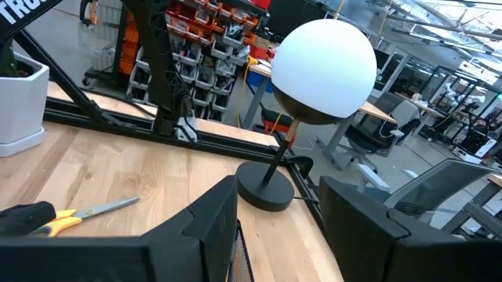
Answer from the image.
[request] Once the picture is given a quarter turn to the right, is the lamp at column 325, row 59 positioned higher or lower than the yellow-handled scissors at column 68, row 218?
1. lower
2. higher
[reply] 1
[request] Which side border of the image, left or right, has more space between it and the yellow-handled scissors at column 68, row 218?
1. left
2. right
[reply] 2
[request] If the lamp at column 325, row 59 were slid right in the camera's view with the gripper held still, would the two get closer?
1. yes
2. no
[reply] 2
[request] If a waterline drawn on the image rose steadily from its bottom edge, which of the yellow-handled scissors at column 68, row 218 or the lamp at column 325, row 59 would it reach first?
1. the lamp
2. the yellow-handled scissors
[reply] 2
